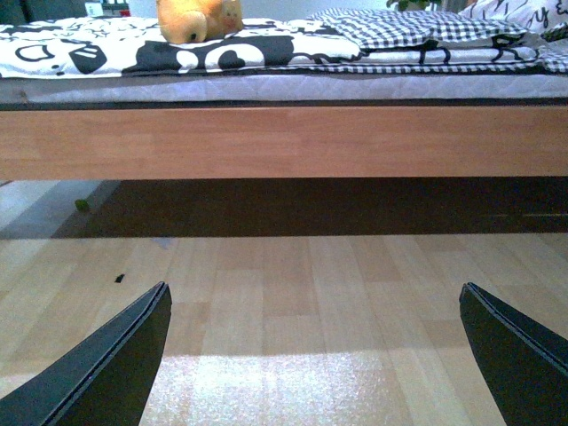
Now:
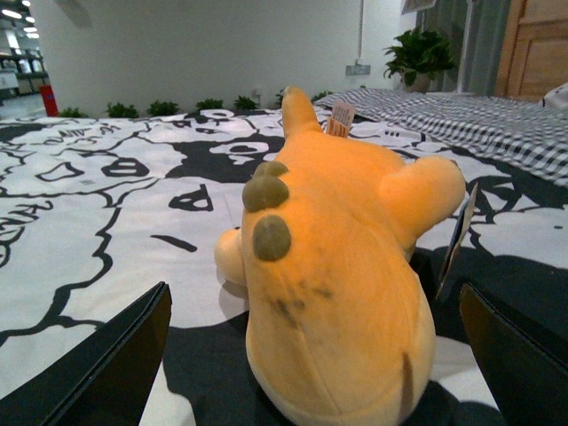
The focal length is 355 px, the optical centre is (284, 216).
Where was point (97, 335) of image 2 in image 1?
on the gripper
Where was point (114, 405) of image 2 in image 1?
on the gripper
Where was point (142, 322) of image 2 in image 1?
on the gripper
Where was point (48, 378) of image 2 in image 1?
on the gripper
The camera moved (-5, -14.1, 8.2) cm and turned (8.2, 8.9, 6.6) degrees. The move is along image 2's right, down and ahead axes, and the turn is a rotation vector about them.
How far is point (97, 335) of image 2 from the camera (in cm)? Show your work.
In image 1: it moves with the camera, so can't triangulate
Estimated depth ~ 7.8 cm
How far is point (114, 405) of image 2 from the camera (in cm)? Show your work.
In image 1: it moves with the camera, so can't triangulate
Estimated depth ~ 7.3 cm
